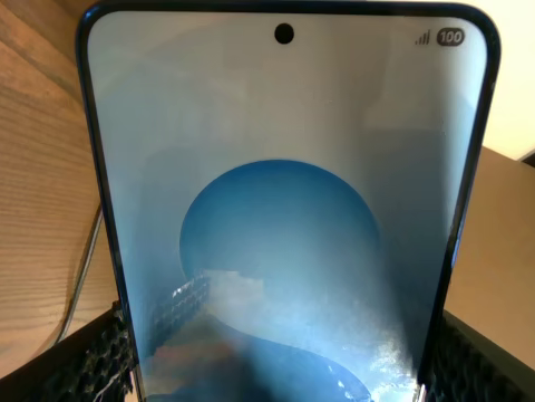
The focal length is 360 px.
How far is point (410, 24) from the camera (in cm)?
6.1
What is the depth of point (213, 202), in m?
0.07
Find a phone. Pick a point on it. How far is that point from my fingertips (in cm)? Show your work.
Where the fingertips would meet: pixel (277, 329), depth ≈ 9.5 cm
Phone: pixel (287, 115), depth ≈ 6.9 cm
Ahead = object depth − fingertip depth = 6.9 − 9.5 = -2.6 cm
Right of the fingertips ≈ 0.2 cm
Down from the fingertips ≈ -5.0 cm
Straight-line distance = √(ahead² + right² + down²) = √((-2.6)² + 0.2² + (-5.0)²) = 5.6 cm
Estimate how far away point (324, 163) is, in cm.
7.1
